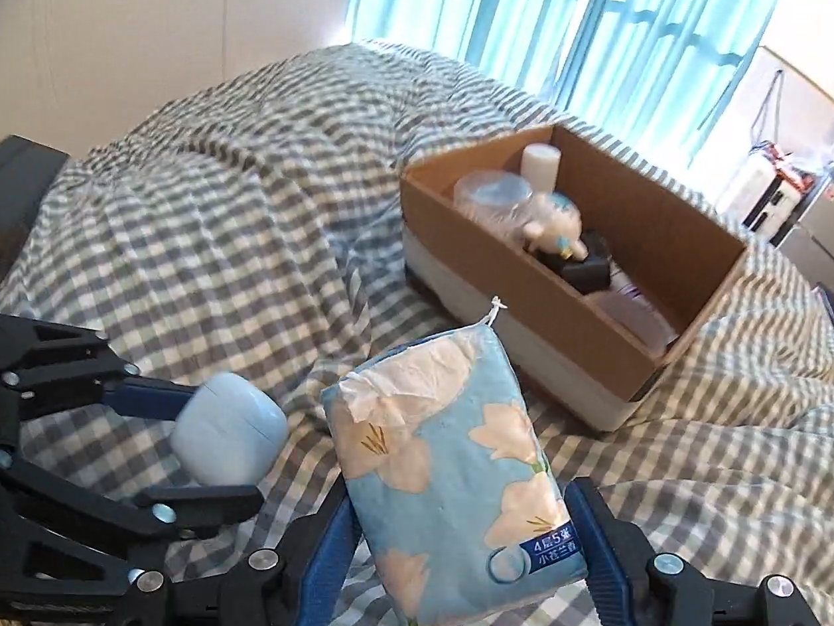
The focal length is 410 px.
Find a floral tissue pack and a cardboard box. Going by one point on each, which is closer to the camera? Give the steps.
Floral tissue pack: pixel (454, 491), depth ≈ 9.4 cm
Cardboard box: pixel (679, 257), depth ≈ 33.0 cm
Compare the depths: 9.4 < 33.0
Answer: floral tissue pack
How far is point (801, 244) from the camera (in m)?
1.340
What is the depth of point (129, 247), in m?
0.190
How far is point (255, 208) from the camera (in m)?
0.256
